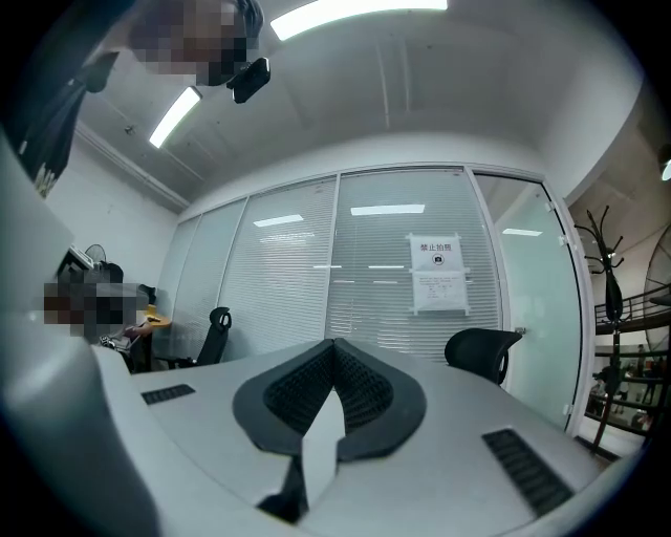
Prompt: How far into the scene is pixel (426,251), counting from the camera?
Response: 88.4 cm.

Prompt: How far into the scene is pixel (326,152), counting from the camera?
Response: 145.7 cm.

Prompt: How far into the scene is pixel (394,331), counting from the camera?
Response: 80.4 cm.

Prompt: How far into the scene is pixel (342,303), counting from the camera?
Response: 94.2 cm.

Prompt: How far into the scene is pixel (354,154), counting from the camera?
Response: 132.9 cm.

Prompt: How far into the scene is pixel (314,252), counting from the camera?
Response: 111.1 cm.

